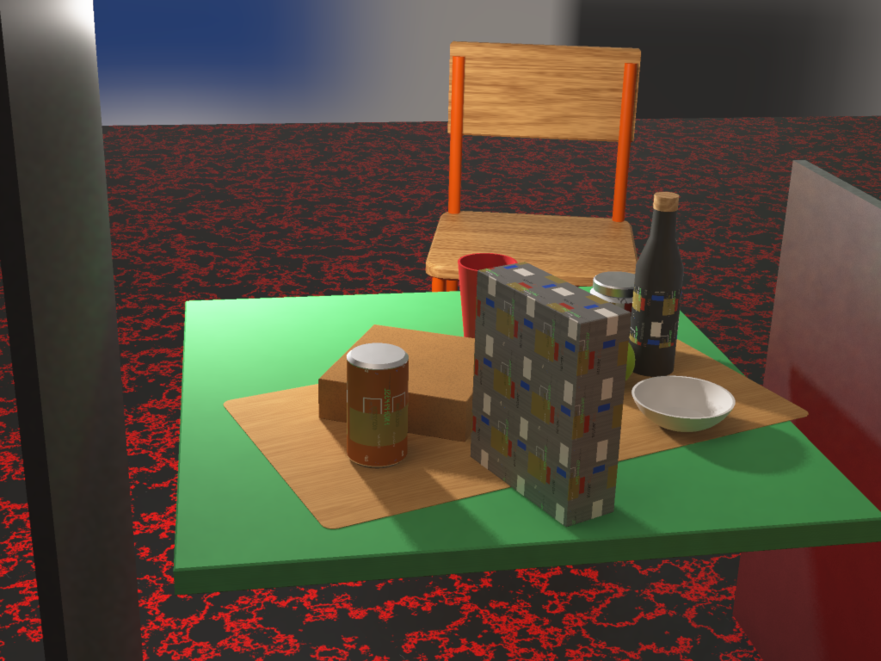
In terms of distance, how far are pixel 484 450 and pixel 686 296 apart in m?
2.516

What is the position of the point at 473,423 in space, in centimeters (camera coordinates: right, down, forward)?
(3.6, 10.1, 133.5)

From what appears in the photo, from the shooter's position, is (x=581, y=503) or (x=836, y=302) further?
(x=836, y=302)

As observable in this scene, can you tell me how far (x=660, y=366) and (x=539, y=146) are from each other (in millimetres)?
4057

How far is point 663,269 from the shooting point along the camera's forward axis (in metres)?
1.520

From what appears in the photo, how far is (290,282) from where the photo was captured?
12.330 feet

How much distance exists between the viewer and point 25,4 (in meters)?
1.047

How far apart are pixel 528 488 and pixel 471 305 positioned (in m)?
0.419

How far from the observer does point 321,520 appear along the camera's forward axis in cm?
122.1

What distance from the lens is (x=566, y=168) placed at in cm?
517.1

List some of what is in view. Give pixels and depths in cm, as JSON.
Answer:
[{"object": "can", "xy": [377, 404], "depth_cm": 129.2}, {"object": "bottle", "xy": [657, 293], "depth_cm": 153.0}]

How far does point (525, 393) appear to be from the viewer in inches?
48.78

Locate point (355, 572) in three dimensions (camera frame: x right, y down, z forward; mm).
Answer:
(-80, 230, 1169)

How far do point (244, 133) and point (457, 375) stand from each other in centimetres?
438.6

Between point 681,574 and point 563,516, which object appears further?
point 681,574

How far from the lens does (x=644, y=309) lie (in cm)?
154.4

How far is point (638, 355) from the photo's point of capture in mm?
1569

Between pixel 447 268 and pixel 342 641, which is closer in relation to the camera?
pixel 342 641
